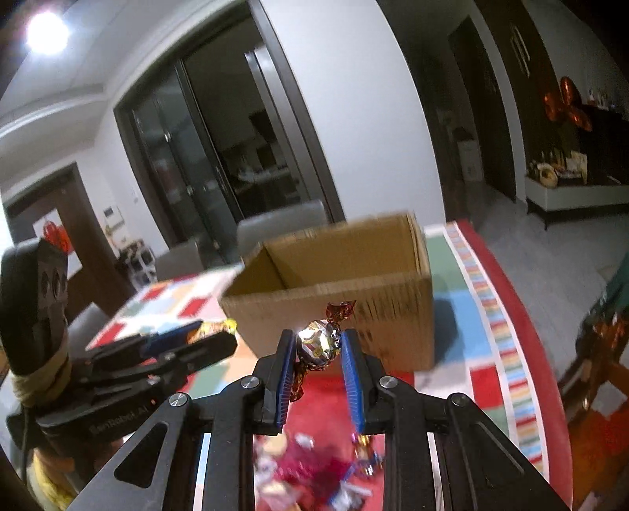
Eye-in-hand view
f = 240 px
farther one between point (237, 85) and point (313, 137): Point (237, 85).
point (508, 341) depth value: 23.5 centimetres.
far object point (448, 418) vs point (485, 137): Point (485, 137).
